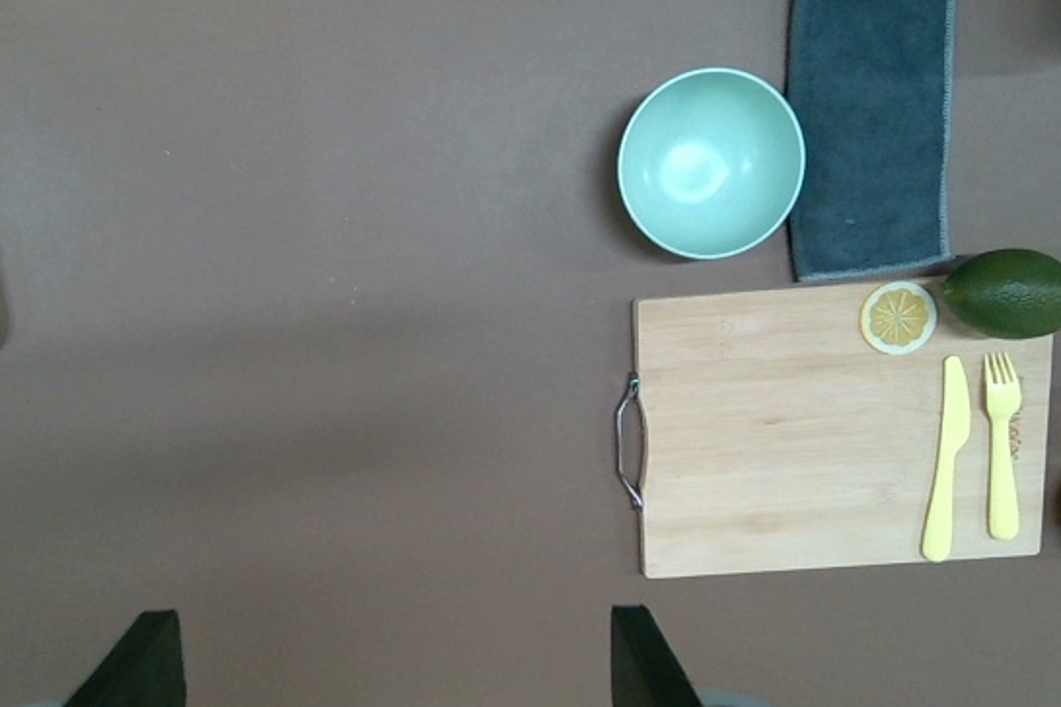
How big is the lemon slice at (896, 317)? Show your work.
True span: about 5.8 cm
Edges: (861, 317), (935, 317)
Span in the image = 935 - 861 = 74 px
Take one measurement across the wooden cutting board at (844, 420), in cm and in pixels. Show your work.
True span: about 23.4 cm
Edges: (838, 286), (852, 564)
Span in the image = sqrt((852 - 838)^2 + (564 - 286)^2) = 278 px
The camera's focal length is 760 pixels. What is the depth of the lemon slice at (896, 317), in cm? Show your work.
Depth = focal length * true span / span in the image = 760 * 5.8 / 74 = 59.6 cm
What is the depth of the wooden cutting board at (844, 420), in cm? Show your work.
Depth = focal length * true span / span in the image = 760 * 23.4 / 278 = 64.0 cm
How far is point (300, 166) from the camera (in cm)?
58.8
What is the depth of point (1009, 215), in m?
0.584
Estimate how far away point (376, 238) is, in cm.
59.7
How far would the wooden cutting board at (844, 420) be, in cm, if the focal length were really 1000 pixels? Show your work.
Depth = focal length * true span / span in the image = 1000 * 23.4 / 278 = 84.2 cm
